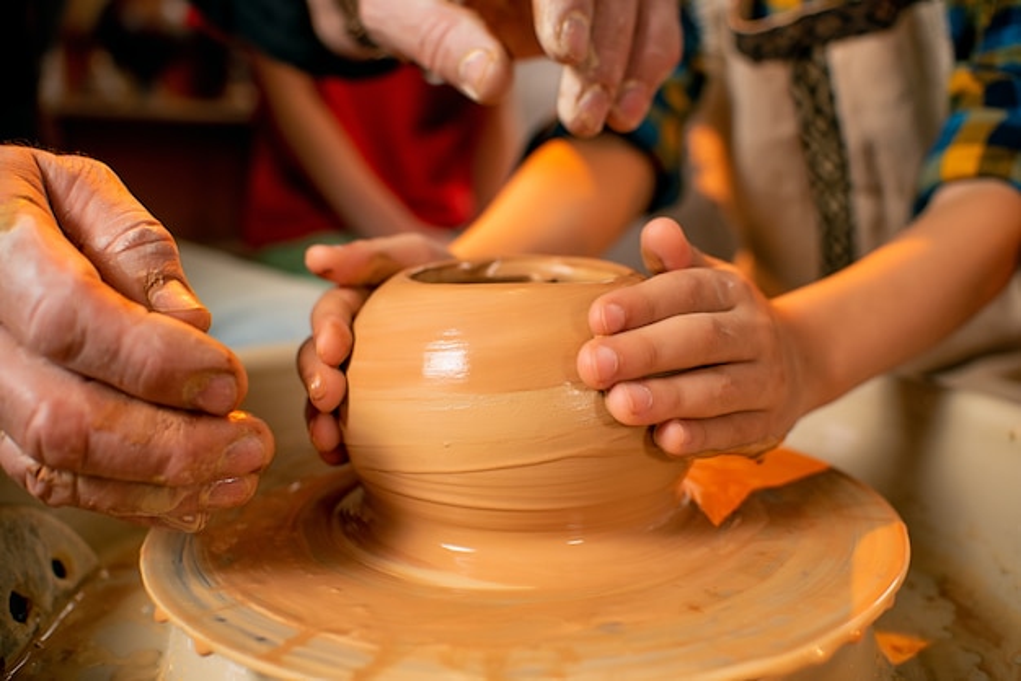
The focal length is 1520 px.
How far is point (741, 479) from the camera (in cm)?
70.0
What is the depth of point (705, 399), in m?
0.604
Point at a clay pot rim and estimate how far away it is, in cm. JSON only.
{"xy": [519, 271], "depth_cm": 68.5}
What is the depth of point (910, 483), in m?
0.778
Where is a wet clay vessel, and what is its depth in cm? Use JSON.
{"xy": [493, 419], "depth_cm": 60.2}
